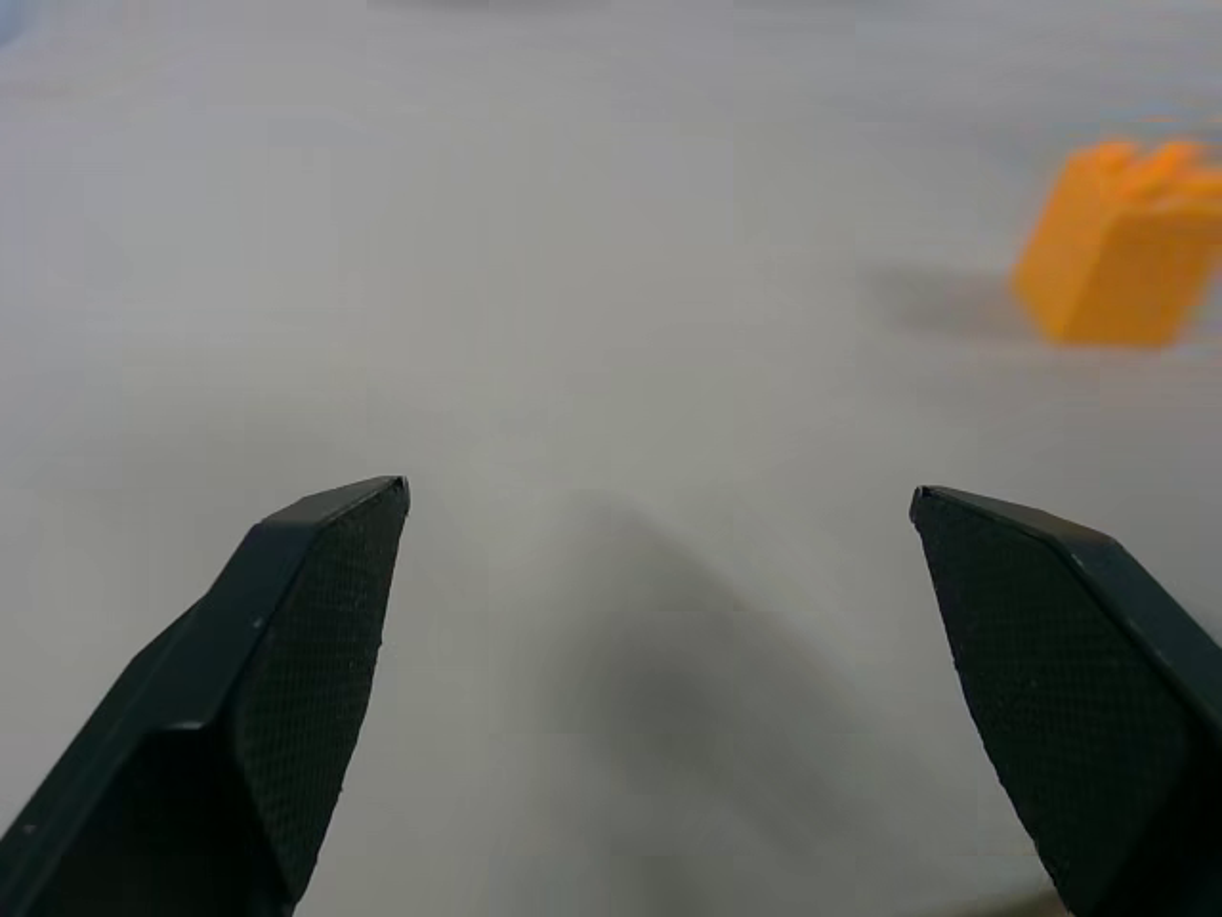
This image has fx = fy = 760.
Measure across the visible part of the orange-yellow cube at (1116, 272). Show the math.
Real size ≈ 5.2 cm
Edges: (1116, 142), (1116, 344)
Apparent size = 344 - 142 = 202 px
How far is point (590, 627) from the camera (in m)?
0.122
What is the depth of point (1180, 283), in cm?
17.7
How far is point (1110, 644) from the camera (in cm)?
6.4
